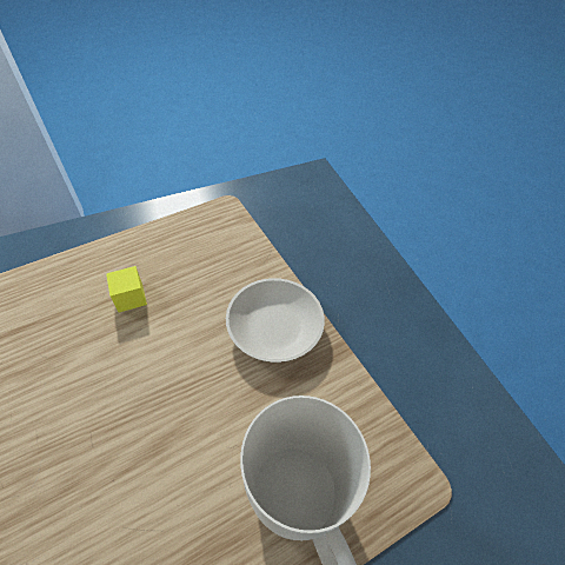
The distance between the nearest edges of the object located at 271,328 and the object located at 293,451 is 7.2 cm.
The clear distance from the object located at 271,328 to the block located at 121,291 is 9.3 cm.
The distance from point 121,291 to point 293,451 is 23.3 cm.
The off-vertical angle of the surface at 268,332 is 90 degrees.
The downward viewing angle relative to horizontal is 53 degrees.
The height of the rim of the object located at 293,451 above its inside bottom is 9.9 cm.
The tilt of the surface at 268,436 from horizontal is 86 degrees.
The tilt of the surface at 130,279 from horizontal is 0 degrees.
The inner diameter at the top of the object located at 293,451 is 7.8 cm.
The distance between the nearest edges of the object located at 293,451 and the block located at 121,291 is 20.6 cm.
